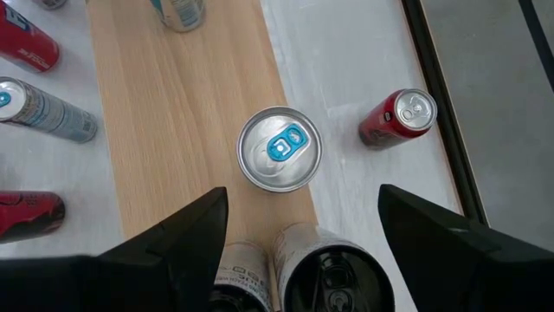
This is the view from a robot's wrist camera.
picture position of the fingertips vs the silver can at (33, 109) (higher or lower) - Lower
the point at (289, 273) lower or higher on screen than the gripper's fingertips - Lower
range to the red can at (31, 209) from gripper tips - 40.3 cm
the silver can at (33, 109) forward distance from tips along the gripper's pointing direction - 22.1 cm
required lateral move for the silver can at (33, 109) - Left
